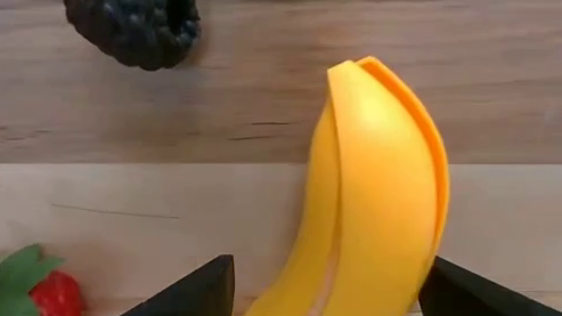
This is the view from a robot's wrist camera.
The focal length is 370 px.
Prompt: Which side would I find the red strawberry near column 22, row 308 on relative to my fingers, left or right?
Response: From what I can see, left.

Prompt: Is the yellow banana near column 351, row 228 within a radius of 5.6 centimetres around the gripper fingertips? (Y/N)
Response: Y.

